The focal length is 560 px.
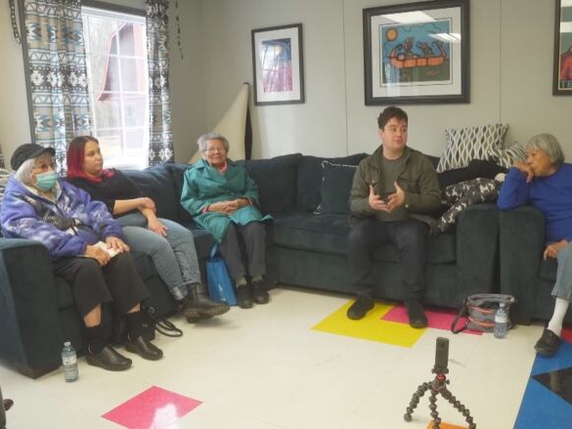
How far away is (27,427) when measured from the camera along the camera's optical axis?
2.20 m

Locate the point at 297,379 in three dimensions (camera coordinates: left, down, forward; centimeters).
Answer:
(-5, 73, 247)

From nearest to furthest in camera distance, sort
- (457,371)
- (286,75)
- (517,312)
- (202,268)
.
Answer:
(457,371)
(517,312)
(202,268)
(286,75)

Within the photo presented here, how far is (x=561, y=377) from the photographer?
232 centimetres

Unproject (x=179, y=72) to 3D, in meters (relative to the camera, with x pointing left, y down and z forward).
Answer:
(0.92, -1.22, 4.86)

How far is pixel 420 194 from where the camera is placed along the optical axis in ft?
10.5

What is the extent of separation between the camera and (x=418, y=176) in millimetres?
3231

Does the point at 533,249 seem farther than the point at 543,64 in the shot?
No

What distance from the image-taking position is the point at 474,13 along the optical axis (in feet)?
12.2

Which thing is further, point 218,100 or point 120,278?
point 218,100

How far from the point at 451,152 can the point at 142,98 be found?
8.30ft

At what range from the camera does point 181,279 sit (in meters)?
3.16

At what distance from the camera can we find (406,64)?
4.00m

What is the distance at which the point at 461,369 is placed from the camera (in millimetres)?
2448

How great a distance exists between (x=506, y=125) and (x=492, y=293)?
4.20ft

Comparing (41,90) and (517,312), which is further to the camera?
(41,90)

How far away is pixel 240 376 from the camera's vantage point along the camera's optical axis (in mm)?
2530

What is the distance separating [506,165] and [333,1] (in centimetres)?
190

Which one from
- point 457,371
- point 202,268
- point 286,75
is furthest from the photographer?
point 286,75

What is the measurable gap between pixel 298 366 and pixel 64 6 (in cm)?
285

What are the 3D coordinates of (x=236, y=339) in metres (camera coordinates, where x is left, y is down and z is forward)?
(0.26, 0.66, 2.96)

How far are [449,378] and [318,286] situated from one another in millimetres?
1336

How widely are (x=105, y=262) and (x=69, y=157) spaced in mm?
759
